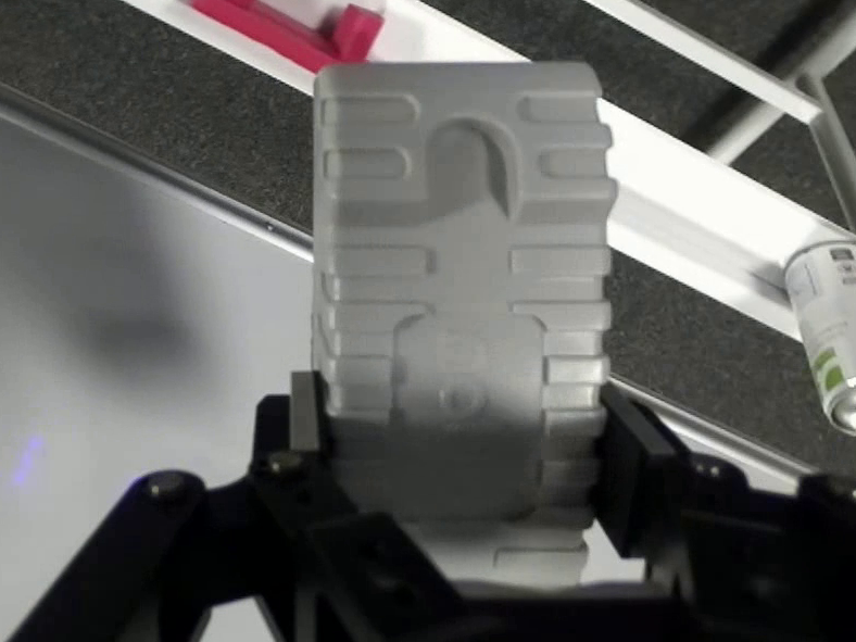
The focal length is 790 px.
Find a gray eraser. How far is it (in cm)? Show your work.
Position in the image: (467, 265)
Edge pixels: (461, 522), (466, 63)
Span in pixels = sqrt((466 - 461)^2 + (522 - 63)^2) = 459 px
Actual span: about 8.6 cm
Depth = focal length * actual span / span in pixels = 790 * 8.6 / 459 = 14.8 cm
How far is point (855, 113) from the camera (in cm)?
130.0
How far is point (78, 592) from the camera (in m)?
0.096
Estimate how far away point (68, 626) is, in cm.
9.0
